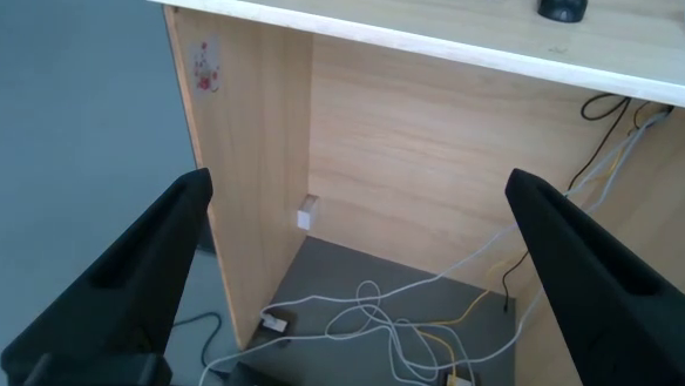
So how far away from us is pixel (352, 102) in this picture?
96.4 centimeters

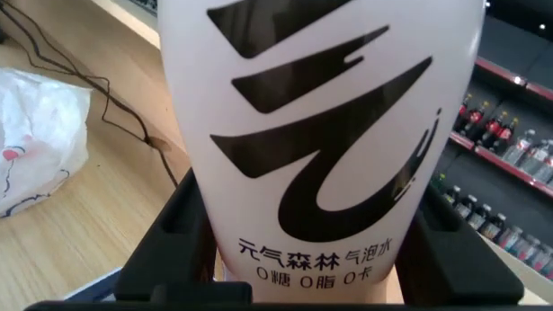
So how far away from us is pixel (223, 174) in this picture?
6.5 centimeters

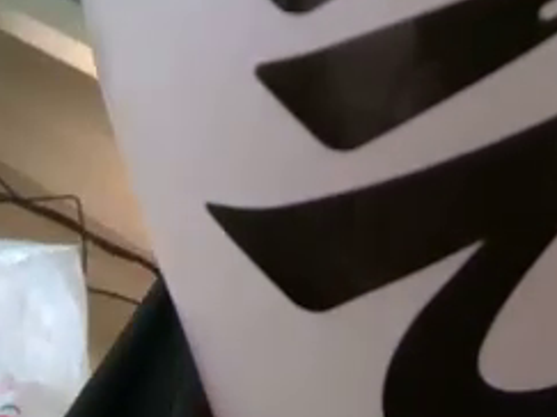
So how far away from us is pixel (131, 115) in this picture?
6.5 centimeters

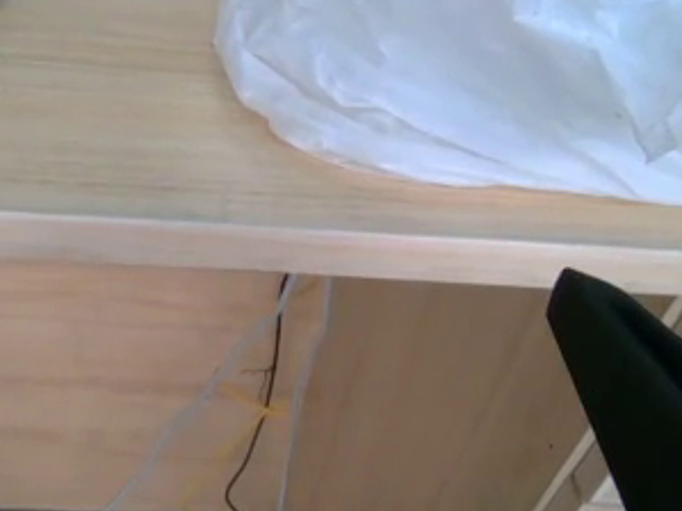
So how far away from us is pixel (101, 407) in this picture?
96.6 centimeters

